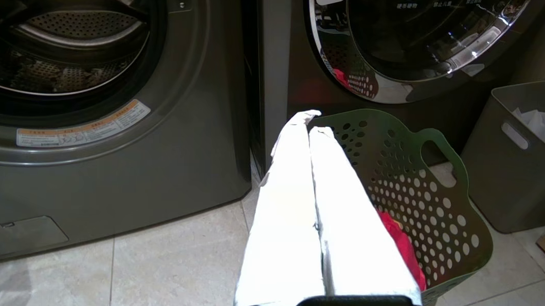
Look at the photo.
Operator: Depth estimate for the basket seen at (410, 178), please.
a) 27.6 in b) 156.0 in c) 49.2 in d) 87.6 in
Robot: a)
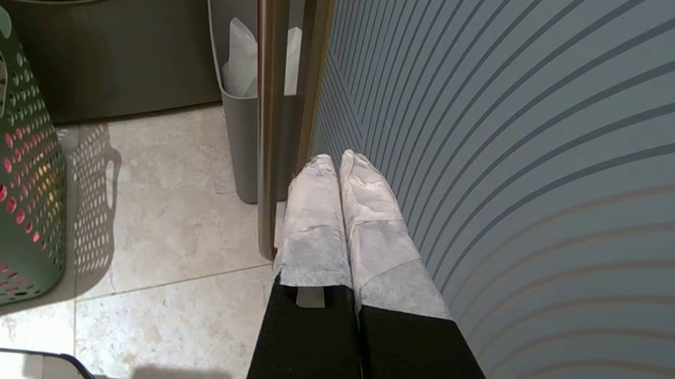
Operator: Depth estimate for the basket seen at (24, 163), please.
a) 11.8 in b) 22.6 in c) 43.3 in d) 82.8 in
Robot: b)
